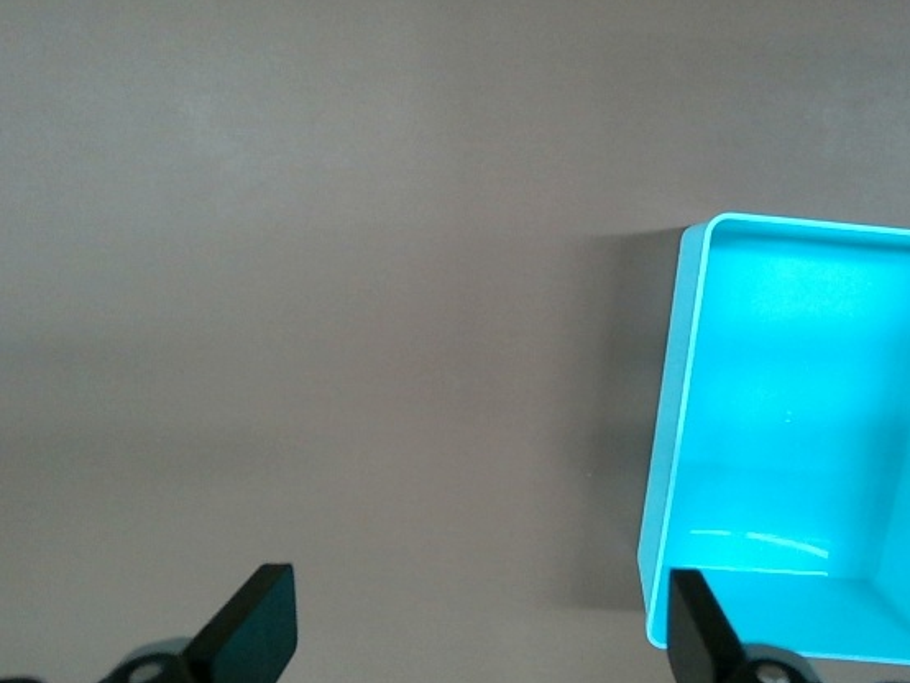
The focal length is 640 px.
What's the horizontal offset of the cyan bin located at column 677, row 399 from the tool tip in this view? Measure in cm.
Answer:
right 11.7 centimeters
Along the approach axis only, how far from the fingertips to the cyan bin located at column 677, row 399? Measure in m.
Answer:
0.282 meters
